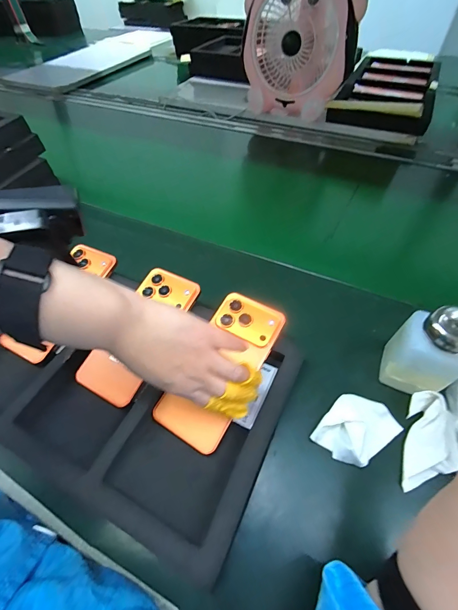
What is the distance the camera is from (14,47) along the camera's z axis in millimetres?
1445

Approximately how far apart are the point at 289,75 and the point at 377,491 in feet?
2.73

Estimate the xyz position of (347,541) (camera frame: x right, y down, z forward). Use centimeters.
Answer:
(9.6, 19.3, 23.9)

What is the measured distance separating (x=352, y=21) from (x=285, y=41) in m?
0.13

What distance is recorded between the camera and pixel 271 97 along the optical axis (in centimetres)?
70.4

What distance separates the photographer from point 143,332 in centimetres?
21.6

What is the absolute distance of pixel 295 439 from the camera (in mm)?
296

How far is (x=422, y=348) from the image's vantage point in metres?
0.26

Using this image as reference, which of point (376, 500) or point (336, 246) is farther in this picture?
point (336, 246)

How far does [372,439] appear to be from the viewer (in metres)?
0.29

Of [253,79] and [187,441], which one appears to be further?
[253,79]

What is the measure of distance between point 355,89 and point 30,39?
156.4 centimetres

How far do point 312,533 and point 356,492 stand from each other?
0.05m

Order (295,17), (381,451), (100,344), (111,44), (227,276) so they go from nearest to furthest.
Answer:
(100,344) < (381,451) < (227,276) < (295,17) < (111,44)

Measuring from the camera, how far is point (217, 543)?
229 mm

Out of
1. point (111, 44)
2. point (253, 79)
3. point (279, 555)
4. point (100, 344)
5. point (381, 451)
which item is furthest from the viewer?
point (111, 44)

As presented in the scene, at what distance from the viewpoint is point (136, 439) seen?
0.29 m

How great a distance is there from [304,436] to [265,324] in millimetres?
120

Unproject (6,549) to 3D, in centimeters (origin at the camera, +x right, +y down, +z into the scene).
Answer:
(-14.8, 16.2, 19.5)

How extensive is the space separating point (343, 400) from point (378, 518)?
9.9cm

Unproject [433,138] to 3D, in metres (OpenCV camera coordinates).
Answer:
(0.714, -0.579, 1.025)

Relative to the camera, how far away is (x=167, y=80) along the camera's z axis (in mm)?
1238

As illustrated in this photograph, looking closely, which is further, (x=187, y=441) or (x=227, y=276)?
(x=227, y=276)
